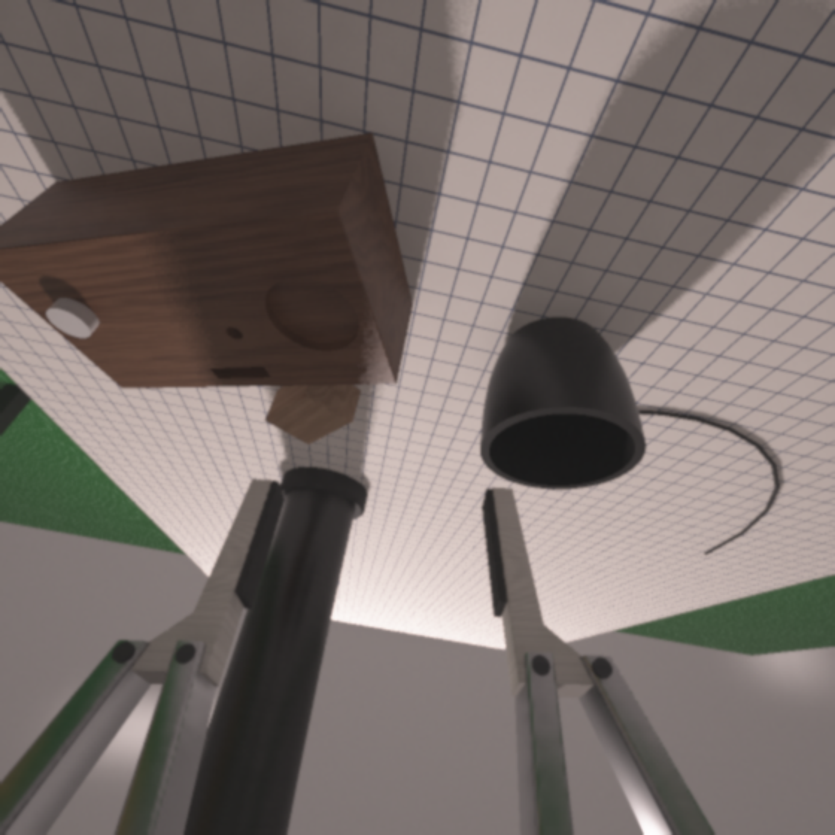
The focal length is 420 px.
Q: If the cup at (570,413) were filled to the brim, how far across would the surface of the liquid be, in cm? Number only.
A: 7
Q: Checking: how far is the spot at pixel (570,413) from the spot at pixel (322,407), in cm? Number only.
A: 15
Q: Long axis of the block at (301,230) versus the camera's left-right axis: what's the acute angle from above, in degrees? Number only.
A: 10
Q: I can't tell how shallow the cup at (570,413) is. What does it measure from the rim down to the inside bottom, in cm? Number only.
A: 6
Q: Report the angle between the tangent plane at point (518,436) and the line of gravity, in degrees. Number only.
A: 5
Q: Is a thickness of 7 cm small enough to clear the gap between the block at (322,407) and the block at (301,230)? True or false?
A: false
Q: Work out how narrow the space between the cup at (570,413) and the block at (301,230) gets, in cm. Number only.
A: 5
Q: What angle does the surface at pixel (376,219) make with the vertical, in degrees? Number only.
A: 0
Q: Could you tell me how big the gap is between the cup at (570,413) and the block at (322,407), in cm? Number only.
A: 9
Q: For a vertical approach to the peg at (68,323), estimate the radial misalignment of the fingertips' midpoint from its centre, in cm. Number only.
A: 15
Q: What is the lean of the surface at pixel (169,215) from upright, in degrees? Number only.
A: 0
